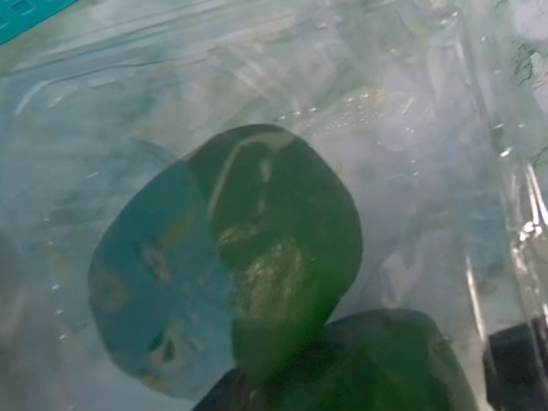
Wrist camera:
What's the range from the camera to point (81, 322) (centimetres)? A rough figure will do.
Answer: The depth of point (81, 322) is 20 centimetres.
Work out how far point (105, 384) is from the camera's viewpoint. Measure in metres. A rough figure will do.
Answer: In this image, the depth of point (105, 384) is roughly 0.20 metres.
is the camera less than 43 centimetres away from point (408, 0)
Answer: Yes
